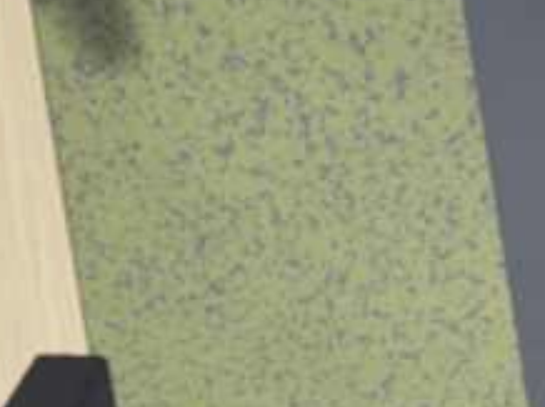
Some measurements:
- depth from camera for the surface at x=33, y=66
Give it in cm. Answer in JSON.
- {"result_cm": 90.5}
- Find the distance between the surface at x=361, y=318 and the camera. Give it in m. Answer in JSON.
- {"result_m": 0.191}
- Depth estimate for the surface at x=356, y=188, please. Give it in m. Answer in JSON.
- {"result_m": 0.178}
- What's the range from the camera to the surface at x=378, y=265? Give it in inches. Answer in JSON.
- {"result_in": 7.3}
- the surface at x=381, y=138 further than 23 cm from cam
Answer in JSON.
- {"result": false}
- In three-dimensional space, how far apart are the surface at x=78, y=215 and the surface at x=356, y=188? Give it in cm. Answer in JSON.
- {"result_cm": 5.7}
